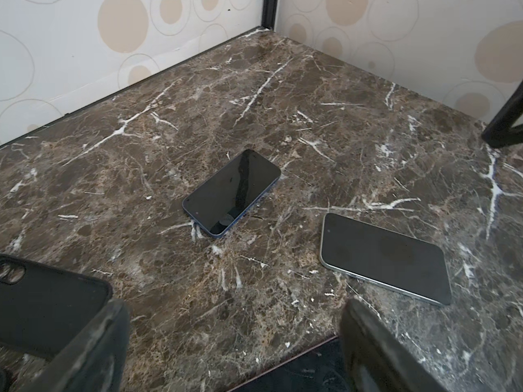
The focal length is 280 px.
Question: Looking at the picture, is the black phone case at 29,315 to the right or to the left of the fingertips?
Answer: left

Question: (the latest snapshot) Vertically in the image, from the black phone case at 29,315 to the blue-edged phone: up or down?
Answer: up

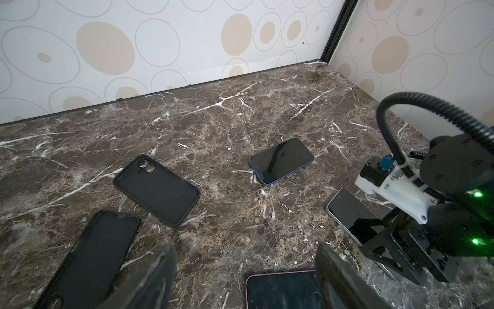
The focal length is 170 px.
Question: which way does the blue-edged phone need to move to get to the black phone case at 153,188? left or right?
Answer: left

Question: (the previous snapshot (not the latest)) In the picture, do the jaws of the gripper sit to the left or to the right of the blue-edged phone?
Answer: right

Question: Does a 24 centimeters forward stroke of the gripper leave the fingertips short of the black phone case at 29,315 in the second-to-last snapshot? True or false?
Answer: false

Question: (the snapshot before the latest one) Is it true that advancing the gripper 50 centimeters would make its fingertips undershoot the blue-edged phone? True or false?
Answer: false

